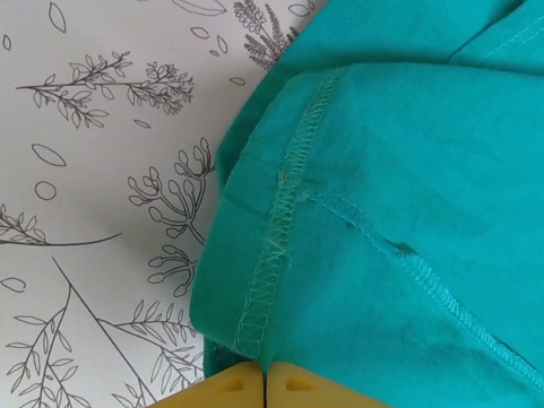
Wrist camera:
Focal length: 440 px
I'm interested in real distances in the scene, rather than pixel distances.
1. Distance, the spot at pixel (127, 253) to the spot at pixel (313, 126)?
73mm
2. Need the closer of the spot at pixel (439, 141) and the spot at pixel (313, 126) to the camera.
the spot at pixel (313, 126)
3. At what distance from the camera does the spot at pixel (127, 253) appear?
144mm
